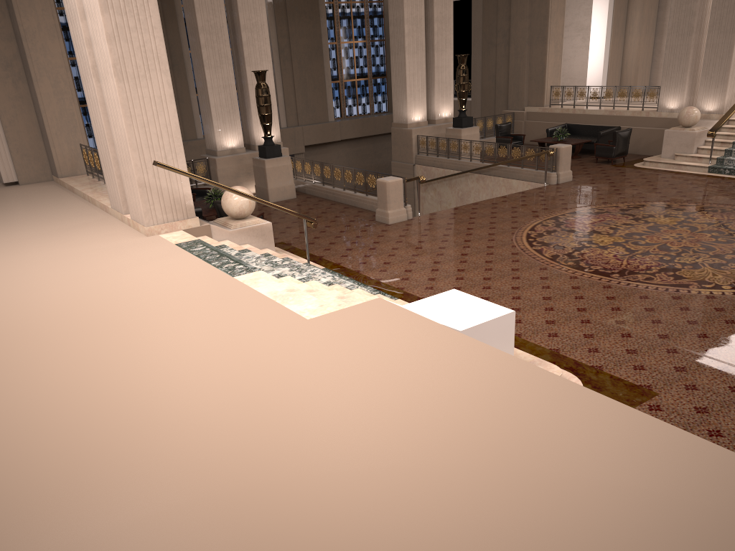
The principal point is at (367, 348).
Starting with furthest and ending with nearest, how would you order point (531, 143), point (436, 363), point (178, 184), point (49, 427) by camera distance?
point (531, 143), point (178, 184), point (436, 363), point (49, 427)

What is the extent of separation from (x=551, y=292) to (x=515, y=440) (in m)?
5.15

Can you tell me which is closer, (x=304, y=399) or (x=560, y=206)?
(x=304, y=399)

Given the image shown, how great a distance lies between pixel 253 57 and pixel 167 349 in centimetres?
1206

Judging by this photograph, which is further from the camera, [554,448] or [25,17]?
[25,17]

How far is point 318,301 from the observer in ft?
19.1

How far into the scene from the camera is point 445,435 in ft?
12.1

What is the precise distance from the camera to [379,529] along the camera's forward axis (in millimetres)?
2998

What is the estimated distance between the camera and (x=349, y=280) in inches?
346

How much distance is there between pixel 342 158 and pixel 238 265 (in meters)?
19.3

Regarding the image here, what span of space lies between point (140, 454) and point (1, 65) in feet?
39.1

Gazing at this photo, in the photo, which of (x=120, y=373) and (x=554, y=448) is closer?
(x=554, y=448)

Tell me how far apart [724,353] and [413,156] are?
1308 cm

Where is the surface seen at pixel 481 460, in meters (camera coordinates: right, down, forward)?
(0.62, 0.61, 3.44)

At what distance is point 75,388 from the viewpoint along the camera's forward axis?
4.53 meters

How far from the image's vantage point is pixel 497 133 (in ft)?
61.7

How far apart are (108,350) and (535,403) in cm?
336

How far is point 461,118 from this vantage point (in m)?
17.2

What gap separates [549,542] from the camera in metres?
2.85

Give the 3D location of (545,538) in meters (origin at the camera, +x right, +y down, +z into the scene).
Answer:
(0.81, 0.87, 2.87)

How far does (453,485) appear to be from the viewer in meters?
3.26

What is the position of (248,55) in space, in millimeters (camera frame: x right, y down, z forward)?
(-2786, -6862, 14832)

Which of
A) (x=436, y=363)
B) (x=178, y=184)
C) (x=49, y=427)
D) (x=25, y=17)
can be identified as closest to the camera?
(x=49, y=427)
